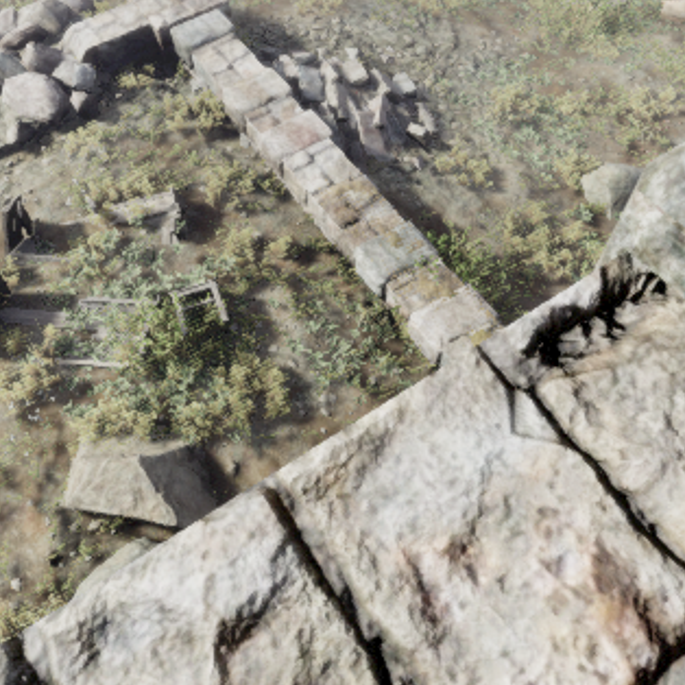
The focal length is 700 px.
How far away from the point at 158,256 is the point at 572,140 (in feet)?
22.9

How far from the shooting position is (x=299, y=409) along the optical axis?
8.03m

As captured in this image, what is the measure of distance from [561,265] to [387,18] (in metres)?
6.04

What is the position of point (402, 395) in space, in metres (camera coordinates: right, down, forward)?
(0.10, 0.09, 1.30)

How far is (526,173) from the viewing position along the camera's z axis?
35.8 feet

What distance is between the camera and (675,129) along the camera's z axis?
11360 millimetres

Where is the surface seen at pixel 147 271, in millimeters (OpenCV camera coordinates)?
(-2568, -952, 8898)

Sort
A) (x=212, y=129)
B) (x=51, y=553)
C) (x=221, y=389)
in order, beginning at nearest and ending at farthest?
(x=51, y=553) < (x=221, y=389) < (x=212, y=129)

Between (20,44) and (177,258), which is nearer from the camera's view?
(177,258)

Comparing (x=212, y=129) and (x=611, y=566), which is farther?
(x=212, y=129)

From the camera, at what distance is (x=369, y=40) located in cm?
1219

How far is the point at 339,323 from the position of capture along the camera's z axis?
8713 mm

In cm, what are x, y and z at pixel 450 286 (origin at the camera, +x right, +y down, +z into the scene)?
(125, -70, 836)

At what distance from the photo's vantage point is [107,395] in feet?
26.2

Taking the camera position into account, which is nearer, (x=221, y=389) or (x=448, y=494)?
(x=448, y=494)

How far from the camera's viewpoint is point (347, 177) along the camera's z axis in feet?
30.2

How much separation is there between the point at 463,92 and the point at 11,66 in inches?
295

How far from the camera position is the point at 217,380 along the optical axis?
26.3 ft

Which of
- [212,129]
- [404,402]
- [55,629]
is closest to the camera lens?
[55,629]

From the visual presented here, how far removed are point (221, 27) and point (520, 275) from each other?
19.6ft

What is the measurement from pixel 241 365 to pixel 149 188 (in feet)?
9.87

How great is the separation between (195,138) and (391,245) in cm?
374

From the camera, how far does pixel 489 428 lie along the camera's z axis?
127 centimetres
